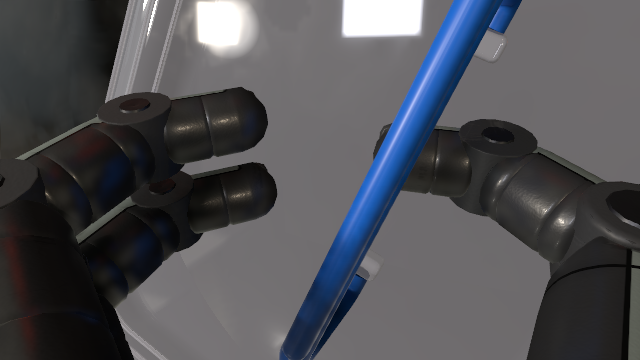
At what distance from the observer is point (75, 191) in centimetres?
7.6

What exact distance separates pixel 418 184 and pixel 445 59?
0.039 meters

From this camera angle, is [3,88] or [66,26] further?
[3,88]

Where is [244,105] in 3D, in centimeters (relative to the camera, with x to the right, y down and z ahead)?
(-1.8, -1.8, 9.9)

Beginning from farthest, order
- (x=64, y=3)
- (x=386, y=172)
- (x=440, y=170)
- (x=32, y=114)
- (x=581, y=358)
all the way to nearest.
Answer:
(x=32, y=114)
(x=64, y=3)
(x=440, y=170)
(x=386, y=172)
(x=581, y=358)

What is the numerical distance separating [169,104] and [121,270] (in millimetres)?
38

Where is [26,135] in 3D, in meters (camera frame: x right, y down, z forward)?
(-0.161, -0.024, 0.230)

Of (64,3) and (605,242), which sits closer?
(605,242)

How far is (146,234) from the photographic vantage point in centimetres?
9.7

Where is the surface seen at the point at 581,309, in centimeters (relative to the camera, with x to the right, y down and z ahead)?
(3.9, 1.9, 6.2)

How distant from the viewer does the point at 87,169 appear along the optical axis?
7.9cm

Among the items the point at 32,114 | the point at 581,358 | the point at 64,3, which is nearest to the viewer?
the point at 581,358

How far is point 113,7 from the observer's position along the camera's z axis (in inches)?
7.46

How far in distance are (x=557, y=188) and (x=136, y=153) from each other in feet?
0.287

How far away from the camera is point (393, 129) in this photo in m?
0.080

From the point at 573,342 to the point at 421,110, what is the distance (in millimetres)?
43

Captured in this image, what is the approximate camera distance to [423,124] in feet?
0.257

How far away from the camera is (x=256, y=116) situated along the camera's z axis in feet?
0.329

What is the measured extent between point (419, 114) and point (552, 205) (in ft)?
0.114

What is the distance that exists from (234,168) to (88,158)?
0.136 ft

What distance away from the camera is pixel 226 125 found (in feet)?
0.318

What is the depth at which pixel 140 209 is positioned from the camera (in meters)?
0.101

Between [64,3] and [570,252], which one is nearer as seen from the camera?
[570,252]
